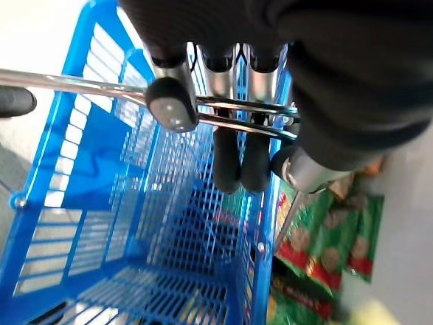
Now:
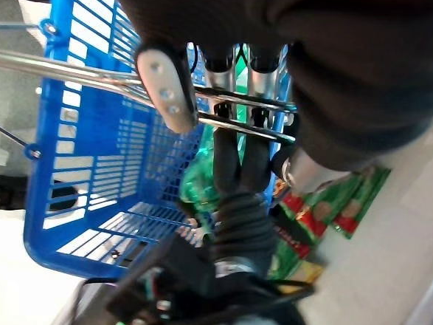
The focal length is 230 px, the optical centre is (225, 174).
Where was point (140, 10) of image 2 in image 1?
on the gripper
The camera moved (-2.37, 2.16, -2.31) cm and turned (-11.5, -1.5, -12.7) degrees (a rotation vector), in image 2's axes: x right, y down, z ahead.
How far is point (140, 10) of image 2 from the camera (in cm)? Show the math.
Same point in image 1: it moves with the camera, so can't triangulate
Depth by eye ≈ 6.4 cm
